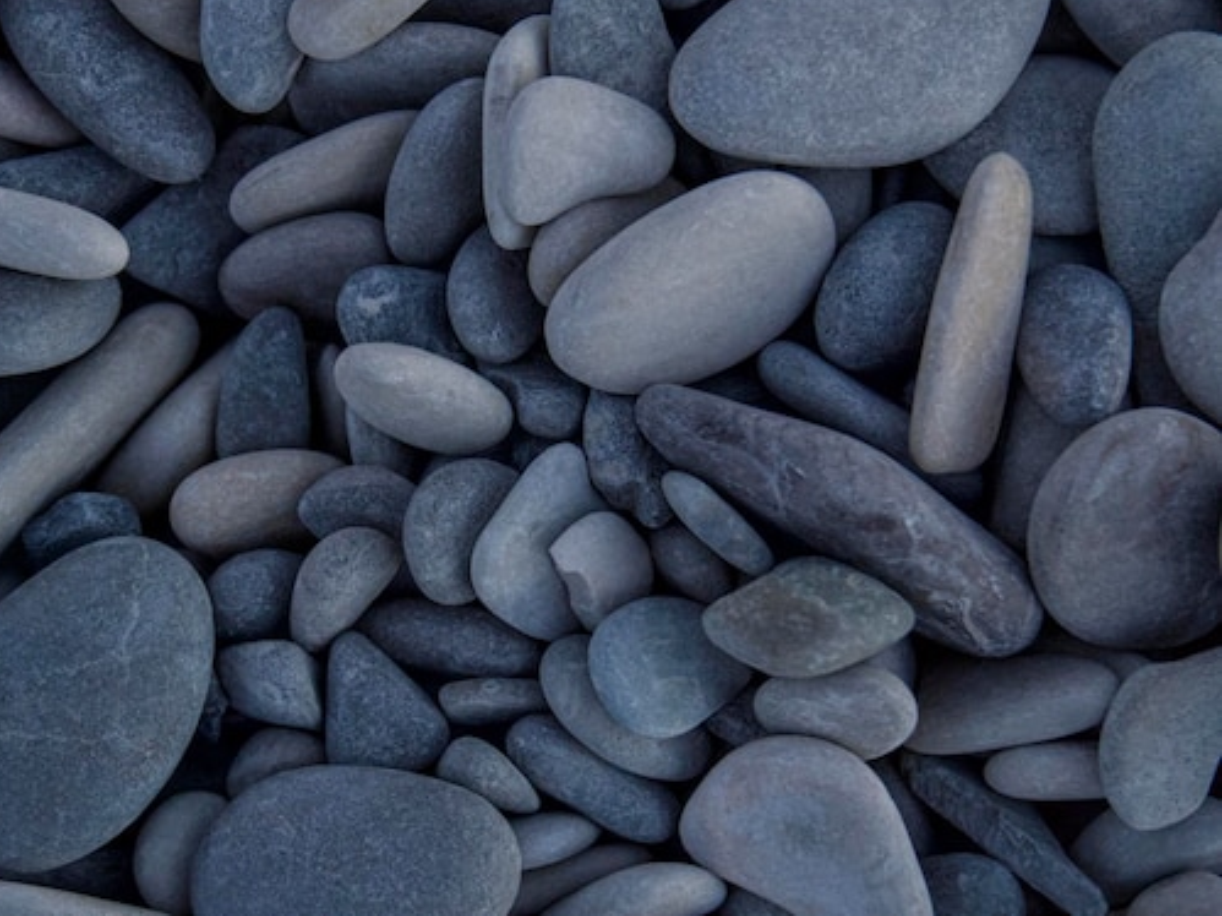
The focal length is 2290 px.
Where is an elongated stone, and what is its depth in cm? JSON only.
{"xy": [853, 515], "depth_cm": 44.3}
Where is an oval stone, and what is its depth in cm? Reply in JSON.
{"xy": [74, 701], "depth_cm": 46.5}
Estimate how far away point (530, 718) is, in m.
0.47
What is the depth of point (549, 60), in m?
0.49
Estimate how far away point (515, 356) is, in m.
0.49
